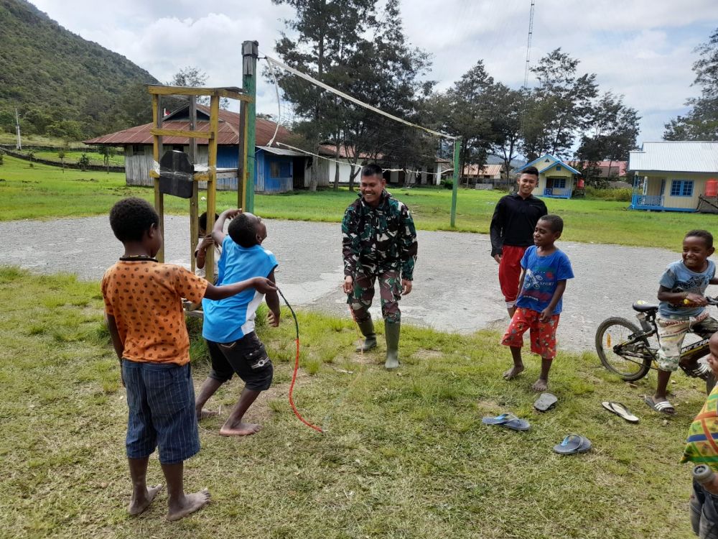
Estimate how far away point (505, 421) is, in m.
3.436
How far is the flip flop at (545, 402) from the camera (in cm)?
372.4
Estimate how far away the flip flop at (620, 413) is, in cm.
364.8
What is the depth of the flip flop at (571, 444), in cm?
316.2
